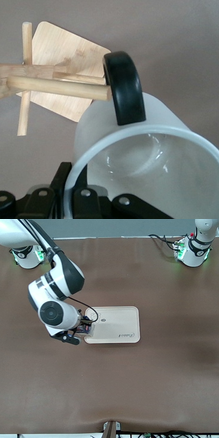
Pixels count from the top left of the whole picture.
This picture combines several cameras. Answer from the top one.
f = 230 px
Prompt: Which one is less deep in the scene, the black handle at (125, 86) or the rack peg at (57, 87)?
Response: black handle

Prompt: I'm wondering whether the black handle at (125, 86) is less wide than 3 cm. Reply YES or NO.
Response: YES

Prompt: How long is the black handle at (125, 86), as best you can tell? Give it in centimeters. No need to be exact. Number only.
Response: 4

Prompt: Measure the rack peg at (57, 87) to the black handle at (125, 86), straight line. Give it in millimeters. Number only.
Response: 49

